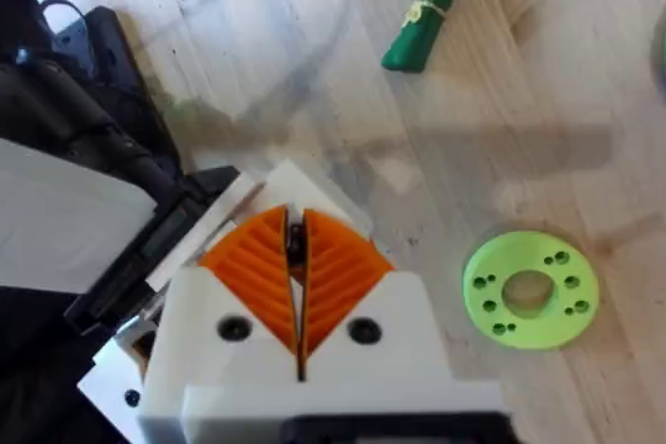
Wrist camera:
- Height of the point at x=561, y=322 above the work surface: 17 millimeters
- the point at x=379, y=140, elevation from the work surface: 0 millimeters
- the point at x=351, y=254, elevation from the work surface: 255 millimeters
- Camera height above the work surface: 370 millimeters
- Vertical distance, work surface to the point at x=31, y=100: 192 millimeters
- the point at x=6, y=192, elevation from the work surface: 243 millimeters
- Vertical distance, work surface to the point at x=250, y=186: 194 millimeters
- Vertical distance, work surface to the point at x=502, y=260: 17 millimeters
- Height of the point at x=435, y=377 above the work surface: 289 millimeters
